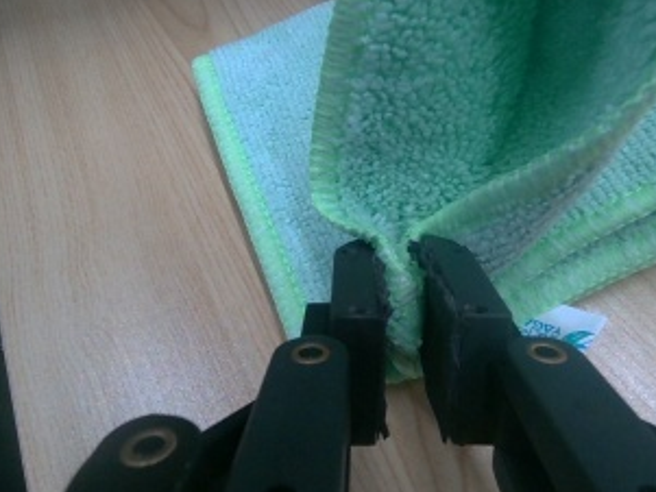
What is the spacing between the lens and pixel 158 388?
126 millimetres

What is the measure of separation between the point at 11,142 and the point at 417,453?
0.180 metres

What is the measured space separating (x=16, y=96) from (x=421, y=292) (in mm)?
190

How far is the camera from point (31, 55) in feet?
0.675

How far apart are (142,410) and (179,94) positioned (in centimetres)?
11.0

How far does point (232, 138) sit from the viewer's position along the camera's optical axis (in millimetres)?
150

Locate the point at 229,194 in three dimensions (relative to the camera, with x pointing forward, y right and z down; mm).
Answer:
(149, -30, -16)

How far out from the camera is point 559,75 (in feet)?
0.296

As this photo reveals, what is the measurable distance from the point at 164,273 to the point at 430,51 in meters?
0.096

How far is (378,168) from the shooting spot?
99 millimetres

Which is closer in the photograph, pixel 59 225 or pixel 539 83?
pixel 539 83

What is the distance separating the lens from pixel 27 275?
15.3 cm

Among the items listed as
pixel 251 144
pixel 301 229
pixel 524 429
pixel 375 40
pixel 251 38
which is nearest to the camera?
pixel 524 429

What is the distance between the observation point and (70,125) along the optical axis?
180mm

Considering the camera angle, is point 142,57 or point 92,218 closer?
point 92,218

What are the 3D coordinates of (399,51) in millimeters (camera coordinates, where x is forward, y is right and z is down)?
(86, 13, -36)

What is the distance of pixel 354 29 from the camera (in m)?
0.083

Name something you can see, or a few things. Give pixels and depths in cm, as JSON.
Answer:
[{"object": "cloth", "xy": [506, 131], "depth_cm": 9.9}]
